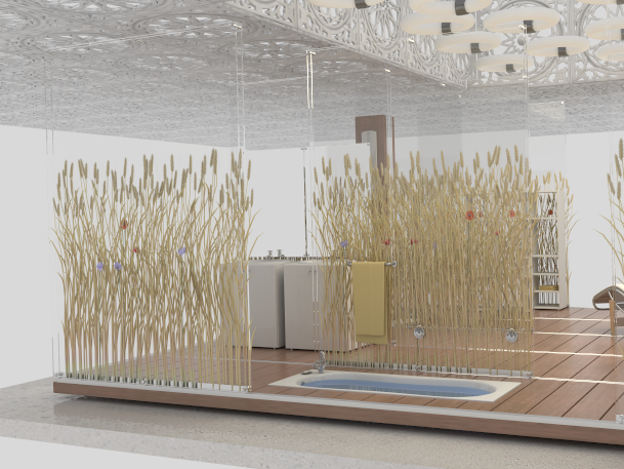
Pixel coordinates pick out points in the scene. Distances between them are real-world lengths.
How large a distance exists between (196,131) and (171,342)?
1.55 metres

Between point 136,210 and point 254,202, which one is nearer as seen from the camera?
point 136,210

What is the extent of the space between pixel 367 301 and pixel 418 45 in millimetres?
2034

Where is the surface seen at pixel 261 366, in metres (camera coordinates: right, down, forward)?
(-0.42, 1.10, 7.54)

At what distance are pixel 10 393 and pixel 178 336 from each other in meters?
1.85

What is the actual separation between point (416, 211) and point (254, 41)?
2235 millimetres

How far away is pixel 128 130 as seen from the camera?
6.81 meters

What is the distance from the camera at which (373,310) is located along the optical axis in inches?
283

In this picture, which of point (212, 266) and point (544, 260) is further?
point (544, 260)

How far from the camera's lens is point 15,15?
22.5ft

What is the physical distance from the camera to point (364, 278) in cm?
721

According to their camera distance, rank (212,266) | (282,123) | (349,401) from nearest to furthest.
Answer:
(349,401) → (212,266) → (282,123)

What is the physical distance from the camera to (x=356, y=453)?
5.37 metres

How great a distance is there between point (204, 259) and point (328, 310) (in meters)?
1.39

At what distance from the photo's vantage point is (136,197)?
6787 mm

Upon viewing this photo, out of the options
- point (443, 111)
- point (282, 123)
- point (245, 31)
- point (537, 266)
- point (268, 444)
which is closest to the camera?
point (268, 444)

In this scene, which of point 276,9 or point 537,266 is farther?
point 537,266

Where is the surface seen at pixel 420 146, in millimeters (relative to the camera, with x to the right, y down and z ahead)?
(842, -684, 7050)

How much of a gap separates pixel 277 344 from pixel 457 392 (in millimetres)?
2450

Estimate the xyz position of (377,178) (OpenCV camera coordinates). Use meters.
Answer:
(0.52, -0.45, 7.23)

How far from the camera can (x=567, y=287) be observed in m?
11.5

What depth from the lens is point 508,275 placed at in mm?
6755

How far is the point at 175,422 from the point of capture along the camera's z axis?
6.30 m
